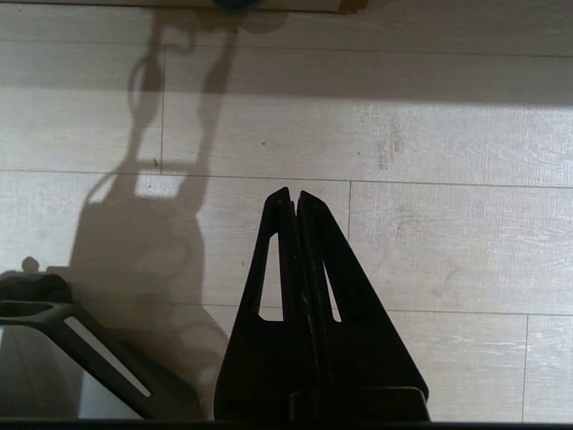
Question: How far is the spot at x=150, y=407 from me, looking through this camera? Use m.
Answer: approximately 0.373 m

Question: How far is the spot at x=507, y=220 from me, looking through this camera? Use m.
Answer: approximately 0.609 m

Question: How far is the spot at x=105, y=400 from me, looking through this camera? Use m.
Answer: approximately 0.341 m

Question: How far is the spot at x=541, y=316 from me, looking through this camera? Use m.
Answer: approximately 0.619 m

Question: How far is the spot at x=0, y=202 from me, looking through this camera? Use m.
Answer: approximately 0.562 m

